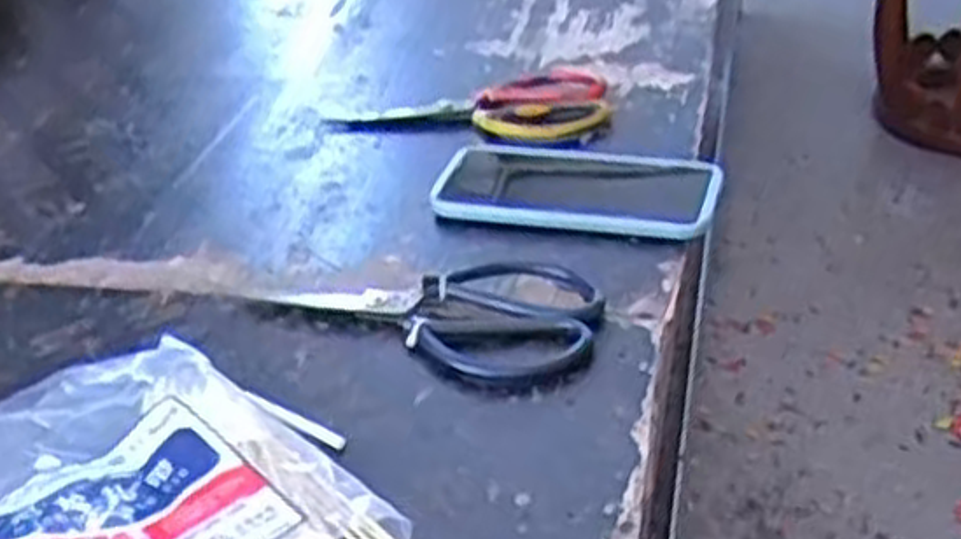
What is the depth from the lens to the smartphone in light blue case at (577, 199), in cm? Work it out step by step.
Edges: (435, 180), (717, 205)
Physical size parallel to the image plane ≈ 17.5 cm
Apparent size = √((717 - 435)² + (205 - 180)²) = 283 px
Focal length ≈ 1200 px
Depth = focal length · physical size / apparent size = 1200 · 17.5 / 283 = 74.2 cm
